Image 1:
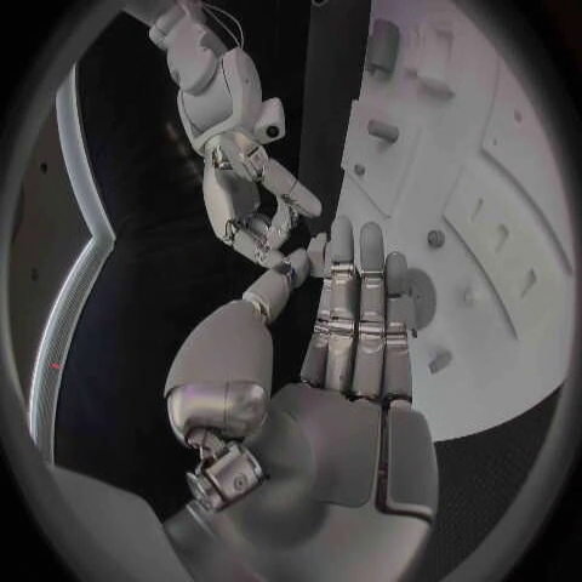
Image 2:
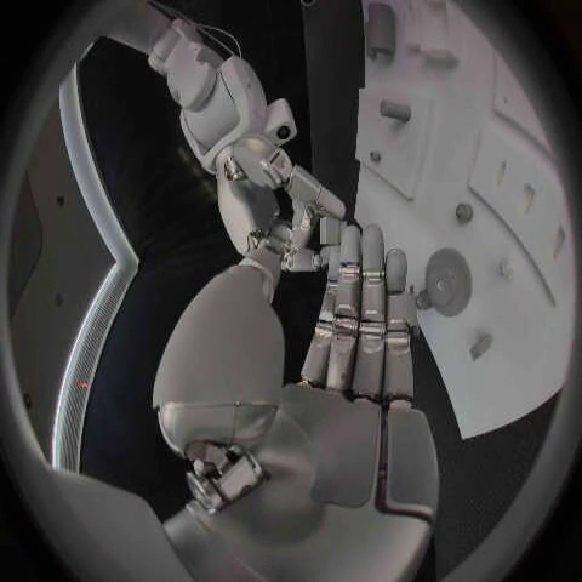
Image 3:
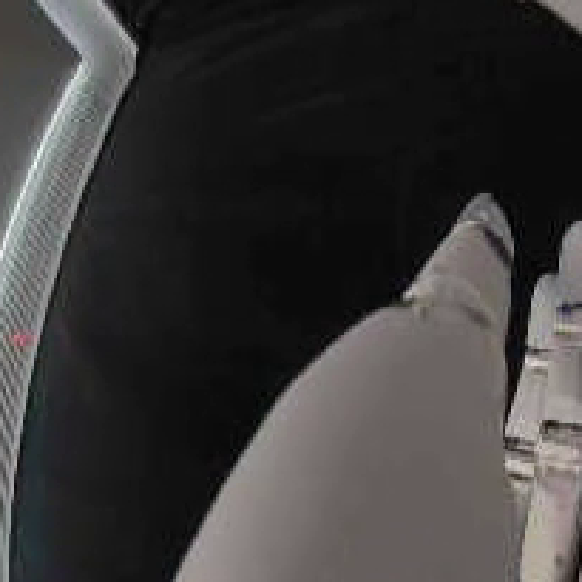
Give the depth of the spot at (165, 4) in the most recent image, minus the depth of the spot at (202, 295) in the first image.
78.1 cm.
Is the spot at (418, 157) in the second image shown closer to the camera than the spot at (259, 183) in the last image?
Yes.
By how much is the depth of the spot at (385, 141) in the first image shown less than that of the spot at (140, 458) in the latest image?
66.1 cm.
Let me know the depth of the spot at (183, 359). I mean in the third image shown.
85.3 cm.
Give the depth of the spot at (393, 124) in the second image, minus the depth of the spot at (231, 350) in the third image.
-64.5 cm.
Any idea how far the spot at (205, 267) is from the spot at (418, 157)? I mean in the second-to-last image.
121.2 cm.
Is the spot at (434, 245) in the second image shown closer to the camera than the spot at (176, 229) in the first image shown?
Yes.
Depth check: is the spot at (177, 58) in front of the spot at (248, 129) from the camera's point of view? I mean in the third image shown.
No.
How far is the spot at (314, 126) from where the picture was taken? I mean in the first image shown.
38.4 cm.
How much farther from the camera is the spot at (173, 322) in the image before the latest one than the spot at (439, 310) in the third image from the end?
68.8 cm.
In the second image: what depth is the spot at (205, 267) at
107.0 cm.
